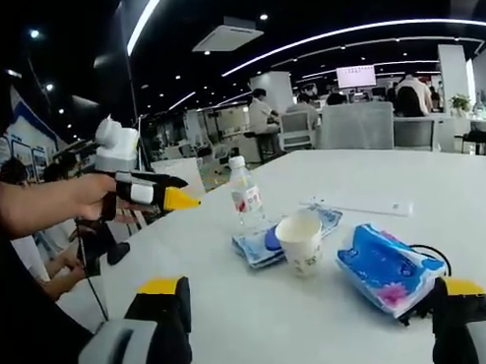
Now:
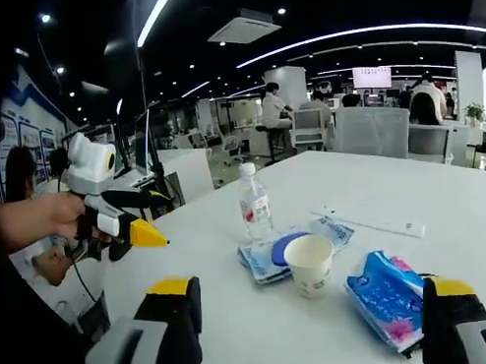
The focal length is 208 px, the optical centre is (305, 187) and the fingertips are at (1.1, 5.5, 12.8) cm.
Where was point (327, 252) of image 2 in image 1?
[316, 228]
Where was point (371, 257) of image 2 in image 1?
[359, 229]
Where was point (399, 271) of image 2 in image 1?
[387, 239]
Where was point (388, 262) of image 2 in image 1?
[375, 232]
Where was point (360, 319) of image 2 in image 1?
[354, 291]
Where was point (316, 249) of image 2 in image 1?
[304, 223]
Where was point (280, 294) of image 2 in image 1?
[274, 276]
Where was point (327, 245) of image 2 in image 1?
[315, 221]
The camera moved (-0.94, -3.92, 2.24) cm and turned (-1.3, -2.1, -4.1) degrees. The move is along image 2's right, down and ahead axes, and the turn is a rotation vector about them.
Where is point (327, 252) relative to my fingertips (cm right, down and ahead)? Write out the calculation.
Match in image 1: (316, 228)
Lens distortion: too large to triangulate
Depth by eye ≈ 30.4 cm
Right of the camera ≈ 3.4 cm
Down from the camera ≈ 9.9 cm
From the fingertips = (right, down, depth) − fingertips = (3.4, 9.9, 30.4) − (1.1, 5.5, 12.8) = (2.3, 4.4, 17.6) cm
Is that point where the fingertips would close? no
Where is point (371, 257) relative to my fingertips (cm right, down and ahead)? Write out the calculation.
Match in image 1: (359, 229)
Lens distortion: too large to triangulate
Depth by eye ≈ 28.3 cm
Right of the camera ≈ 9.7 cm
Down from the camera ≈ 10.3 cm
From the fingertips = (right, down, depth) − fingertips = (9.7, 10.3, 28.3) − (1.1, 5.5, 12.8) = (8.6, 4.8, 15.5) cm
Is that point where the fingertips would close? no
